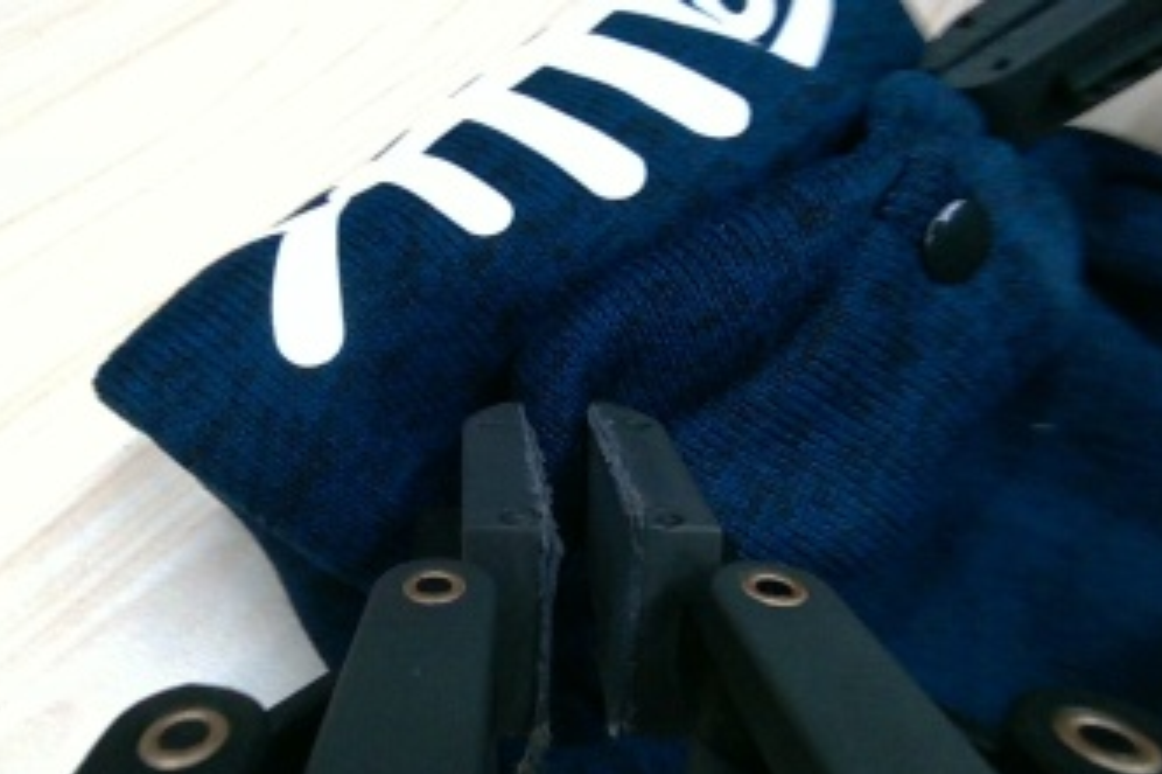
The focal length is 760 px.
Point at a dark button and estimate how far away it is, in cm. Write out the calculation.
Position in the image: (960, 232)
Edges: (959, 201), (959, 281)
Size in the image = 281 − 201 = 80 px
Real size ≈ 1.3 cm
Depth = focal length × real size / size in the image = 760 × 1.3 / 80 = 12.3 cm
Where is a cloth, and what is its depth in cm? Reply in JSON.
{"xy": [957, 439], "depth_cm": 11.5}
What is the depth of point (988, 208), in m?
0.12
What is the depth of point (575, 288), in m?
0.11
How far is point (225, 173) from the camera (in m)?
0.20
